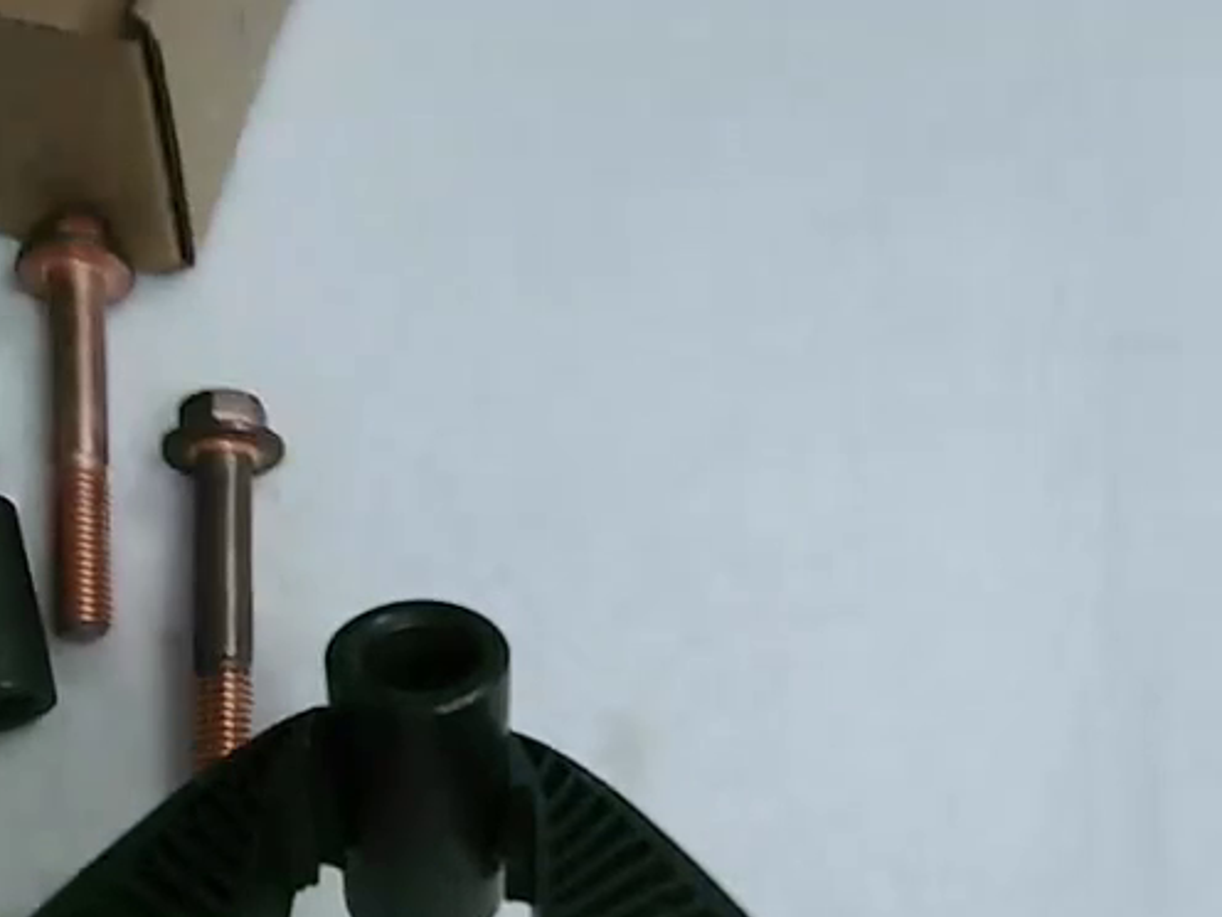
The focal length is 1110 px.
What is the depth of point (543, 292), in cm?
22.1
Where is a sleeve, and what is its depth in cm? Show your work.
Location: (427, 790)
Edge pixels: (327, 772), (519, 782)
Span in the image = √((519 - 327)² + (782 - 772)²) = 192 px
Actual span ≈ 2.2 cm
Distance from the camera = focal length × actual span / span in the image = 1110 × 2.2 / 192 = 12.7 cm
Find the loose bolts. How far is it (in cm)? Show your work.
Location: (225, 558)
Edge pixels: (217, 391), (251, 715)
Span in the image = √((251 - 217)² + (715 - 391)²) = 326 px
Actual span ≈ 5.4 cm
Distance from the camera = focal length × actual span / span in the image = 1110 × 5.4 / 326 = 18.4 cm
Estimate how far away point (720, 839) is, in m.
0.182
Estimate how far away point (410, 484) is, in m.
0.202
